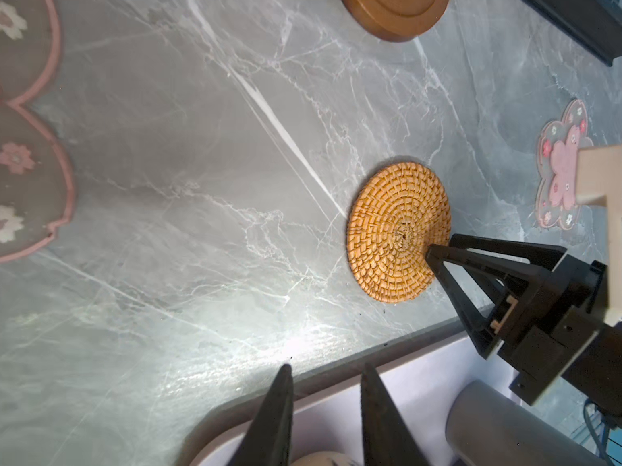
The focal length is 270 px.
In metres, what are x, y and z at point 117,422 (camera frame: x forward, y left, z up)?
(0.153, 0.101, -0.094)

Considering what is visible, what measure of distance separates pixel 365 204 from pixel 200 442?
17.6 centimetres

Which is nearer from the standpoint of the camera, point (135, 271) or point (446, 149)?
point (135, 271)

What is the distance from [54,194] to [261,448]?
0.133 m

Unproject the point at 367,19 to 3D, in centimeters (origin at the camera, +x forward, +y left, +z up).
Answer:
(16.7, -3.6, 12.7)

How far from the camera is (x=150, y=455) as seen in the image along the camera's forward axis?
0.533ft

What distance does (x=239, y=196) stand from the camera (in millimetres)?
157

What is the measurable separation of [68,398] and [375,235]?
0.190 meters

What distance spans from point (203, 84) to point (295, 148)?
57 mm

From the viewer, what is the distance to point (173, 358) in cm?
15.9

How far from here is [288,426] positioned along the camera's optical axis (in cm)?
8.2

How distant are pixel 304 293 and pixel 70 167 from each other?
0.135 metres

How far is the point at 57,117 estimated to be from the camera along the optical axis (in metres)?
0.122

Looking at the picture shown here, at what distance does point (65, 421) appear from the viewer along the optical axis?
0.469ft

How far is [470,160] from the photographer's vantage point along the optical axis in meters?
0.238

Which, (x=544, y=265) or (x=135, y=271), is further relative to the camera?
(x=544, y=265)

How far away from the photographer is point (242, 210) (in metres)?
0.159

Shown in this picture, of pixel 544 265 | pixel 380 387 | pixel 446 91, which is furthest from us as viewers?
pixel 446 91

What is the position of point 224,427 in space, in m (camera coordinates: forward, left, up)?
(0.179, 0.054, -0.115)

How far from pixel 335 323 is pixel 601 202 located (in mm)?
173

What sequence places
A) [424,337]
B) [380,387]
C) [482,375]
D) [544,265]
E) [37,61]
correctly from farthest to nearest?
[482,375] > [424,337] > [544,265] > [37,61] > [380,387]

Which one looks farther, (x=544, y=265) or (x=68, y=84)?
(x=544, y=265)

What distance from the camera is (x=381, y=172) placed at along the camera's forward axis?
193mm
